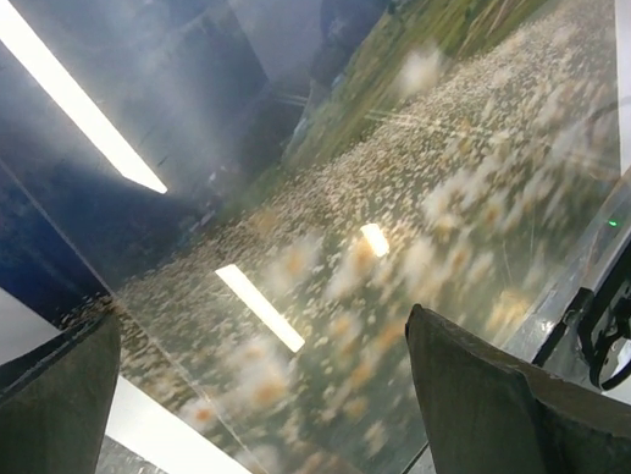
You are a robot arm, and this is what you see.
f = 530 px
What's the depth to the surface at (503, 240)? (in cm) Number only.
26.6

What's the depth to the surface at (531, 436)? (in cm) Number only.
8.2

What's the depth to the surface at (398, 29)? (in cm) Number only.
17.3

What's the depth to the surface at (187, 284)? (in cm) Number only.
14.9

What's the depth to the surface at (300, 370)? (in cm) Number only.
19.5

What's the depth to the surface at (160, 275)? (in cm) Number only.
14.2

